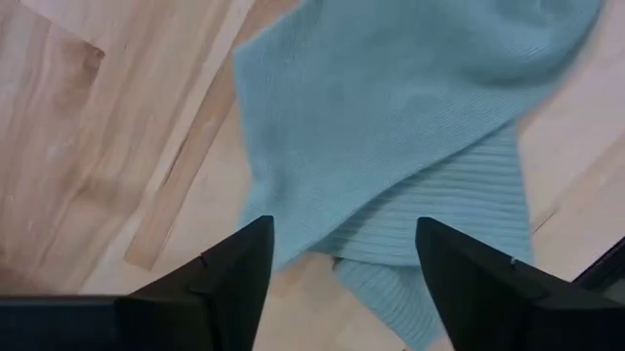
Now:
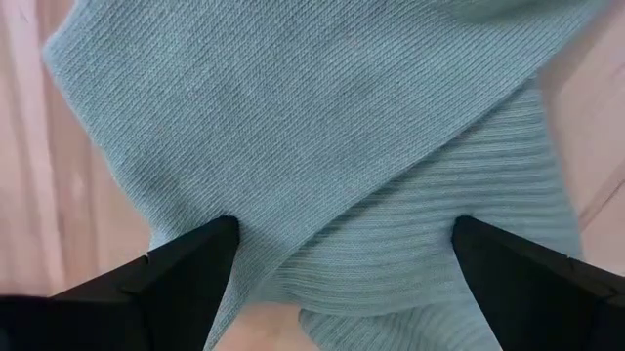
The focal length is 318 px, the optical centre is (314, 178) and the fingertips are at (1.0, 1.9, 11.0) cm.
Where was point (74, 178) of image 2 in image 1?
[210, 119]
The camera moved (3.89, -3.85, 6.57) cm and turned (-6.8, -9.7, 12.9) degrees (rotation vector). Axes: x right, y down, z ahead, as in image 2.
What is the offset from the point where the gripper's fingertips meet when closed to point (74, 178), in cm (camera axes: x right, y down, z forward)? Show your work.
Match in image 1: (210, 119)
Lens distortion: small
Without the rotation = (210, 119) rotated by (6.8, 9.7, -12.9) degrees = (250, 101)
Parallax in x = 250 - 74 = 176 px
Pixels from centre = 250 - 314 = -64 px
Depth = (focal length × move right - pixels from centre × move ahead) / parallax = (318 × 3.89 - (-64) × 6.57) / 176 = (1237.02 - (-420.48)) / 176 = 1657.5 / 176 = 9.4 cm
Right of the camera = (x - centre x) × depth / focal length = (74 - 314) × 9.4 / 318 = -7.1 cm
Down from the camera = (y - centre y) × depth / focal length = (178 - 178) × 9.4 / 318 = 0.0 cm
Offset = (right, down, depth) - fingertips = (-7.1, 0.0, 9.4) - (1.0, 1.9, 11.0) = (-8.1, -1.9, -1.6) cm
Between the fingers? no
